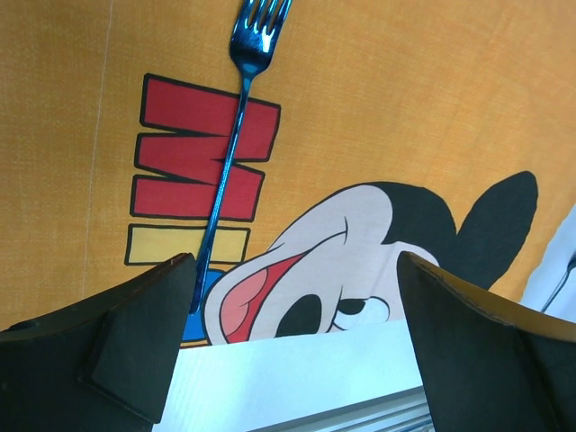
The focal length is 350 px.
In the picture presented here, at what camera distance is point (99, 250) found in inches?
7.51

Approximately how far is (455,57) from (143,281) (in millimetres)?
243

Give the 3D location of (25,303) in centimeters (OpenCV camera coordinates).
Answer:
(-14.3, 4.7, 18.6)

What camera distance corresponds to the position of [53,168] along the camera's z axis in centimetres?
16.5

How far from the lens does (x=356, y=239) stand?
28.1 centimetres

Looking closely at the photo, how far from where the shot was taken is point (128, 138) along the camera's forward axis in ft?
0.565

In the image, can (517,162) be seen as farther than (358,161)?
Yes

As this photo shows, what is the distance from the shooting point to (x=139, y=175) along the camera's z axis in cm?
18.3

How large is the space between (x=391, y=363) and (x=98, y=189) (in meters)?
0.364

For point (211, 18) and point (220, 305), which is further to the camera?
point (220, 305)

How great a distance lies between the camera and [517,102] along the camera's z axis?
29.0 centimetres

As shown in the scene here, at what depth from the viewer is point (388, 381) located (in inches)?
16.72

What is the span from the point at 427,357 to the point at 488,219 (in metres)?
0.290

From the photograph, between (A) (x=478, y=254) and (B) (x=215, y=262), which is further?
(A) (x=478, y=254)

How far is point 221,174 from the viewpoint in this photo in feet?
0.668

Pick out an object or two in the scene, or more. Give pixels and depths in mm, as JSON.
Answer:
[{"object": "blue fork", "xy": [229, 157], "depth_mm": 200}]

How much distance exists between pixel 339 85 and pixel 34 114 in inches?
6.19

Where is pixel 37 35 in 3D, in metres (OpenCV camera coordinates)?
(-0.103, -0.073, 0.140)
